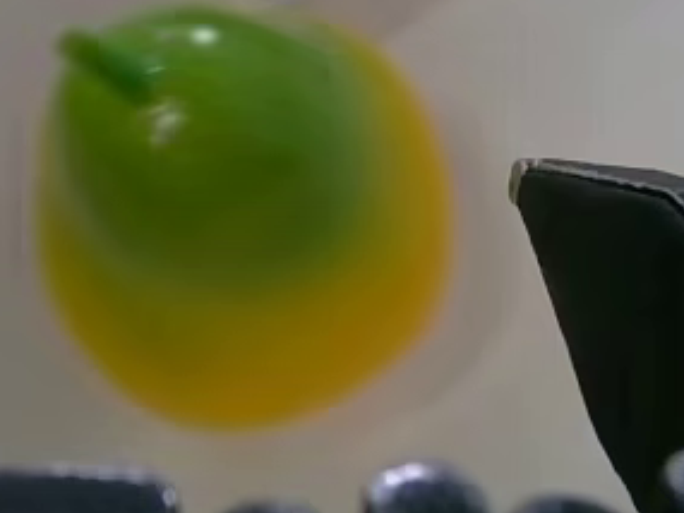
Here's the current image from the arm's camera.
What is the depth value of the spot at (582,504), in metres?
The spot at (582,504) is at a depth of 0.061 m.
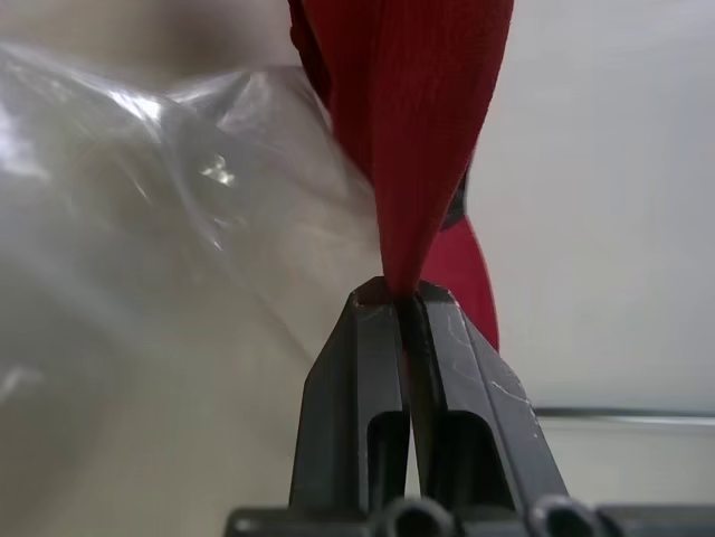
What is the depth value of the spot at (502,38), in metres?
The spot at (502,38) is at a depth of 0.068 m.
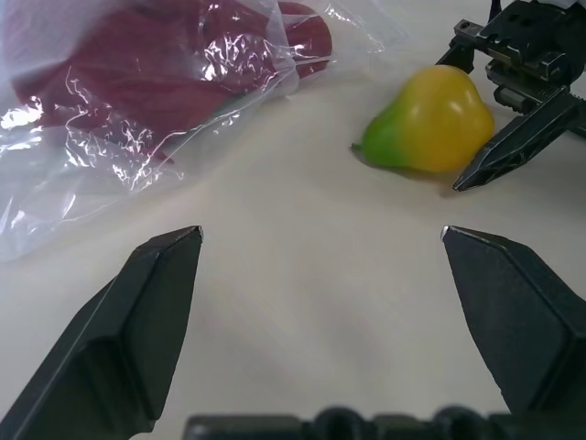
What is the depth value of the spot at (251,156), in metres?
The spot at (251,156) is at a depth of 0.236 m.
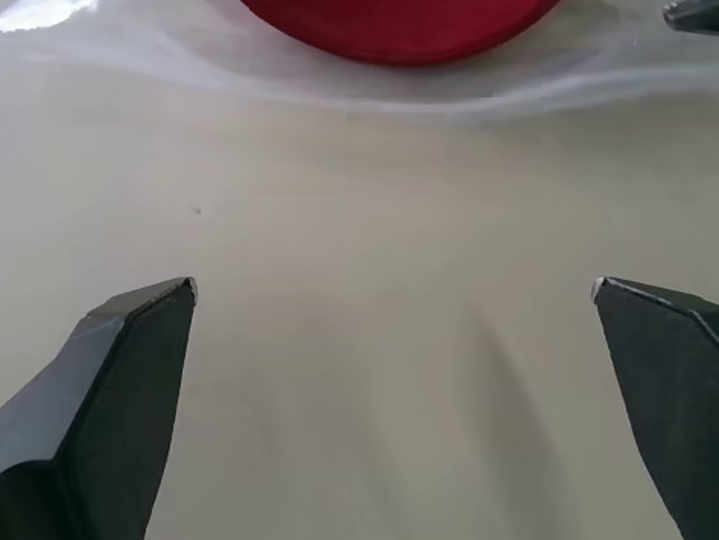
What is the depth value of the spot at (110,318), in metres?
The spot at (110,318) is at a depth of 0.076 m.
